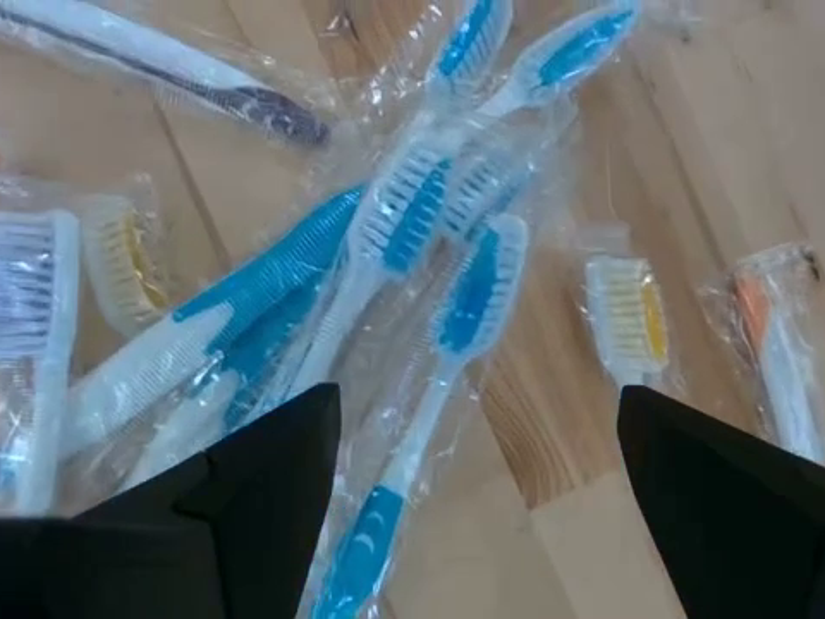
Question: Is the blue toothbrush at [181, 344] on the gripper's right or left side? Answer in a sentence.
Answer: For the blue toothbrush at [181, 344], it's left.

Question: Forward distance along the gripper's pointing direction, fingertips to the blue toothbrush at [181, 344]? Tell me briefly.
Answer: About 0.019 m along the axis.

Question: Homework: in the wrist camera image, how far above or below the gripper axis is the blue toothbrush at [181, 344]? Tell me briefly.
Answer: 0.005 m up in the tool frame.

